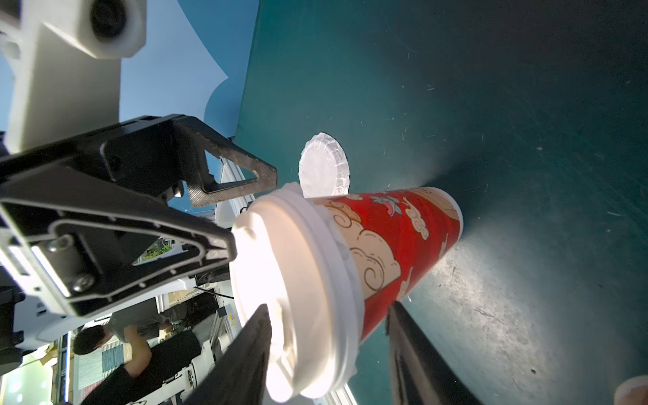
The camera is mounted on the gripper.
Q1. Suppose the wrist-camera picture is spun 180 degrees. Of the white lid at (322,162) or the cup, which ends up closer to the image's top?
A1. the cup

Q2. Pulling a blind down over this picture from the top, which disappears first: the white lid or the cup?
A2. the white lid

